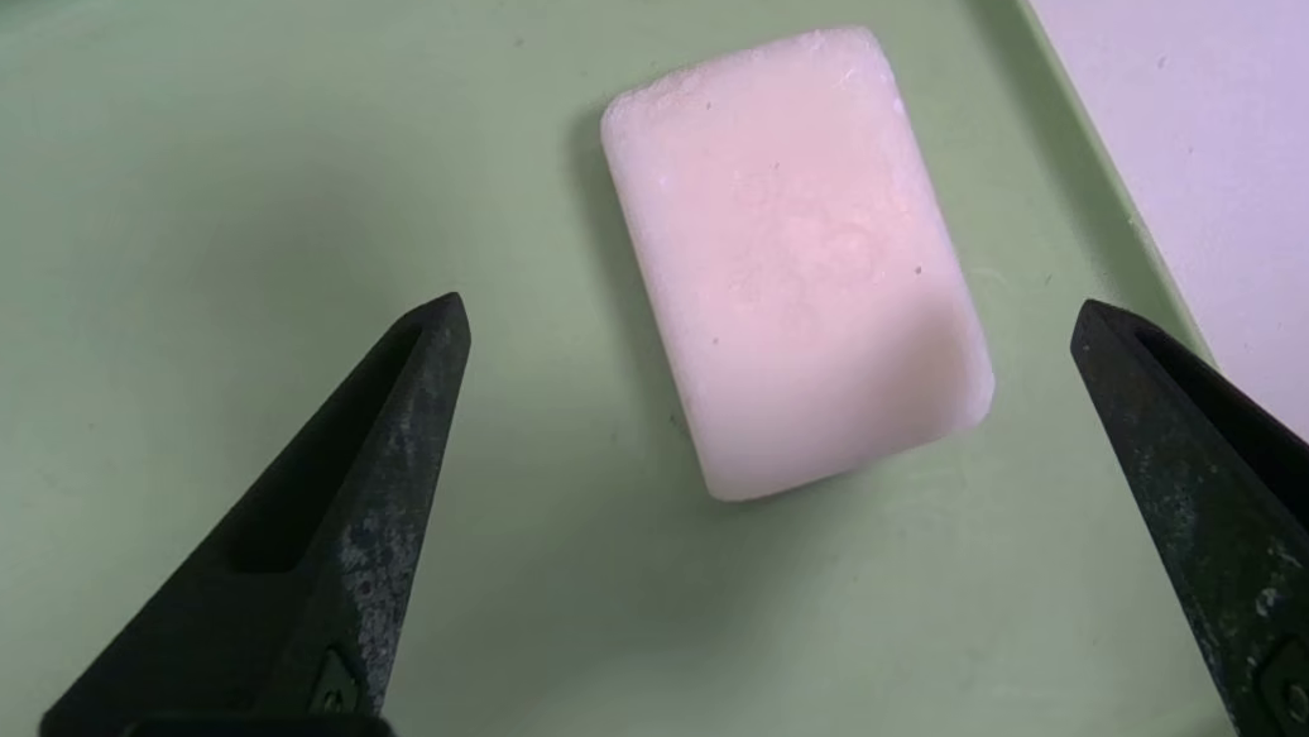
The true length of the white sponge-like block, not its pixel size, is 8.2 cm.
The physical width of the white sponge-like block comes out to 5.8 cm.
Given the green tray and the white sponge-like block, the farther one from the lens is the green tray.
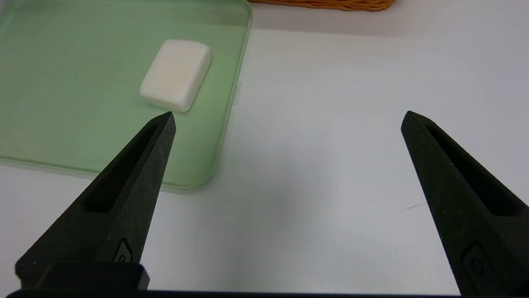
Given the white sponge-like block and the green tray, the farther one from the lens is the green tray.
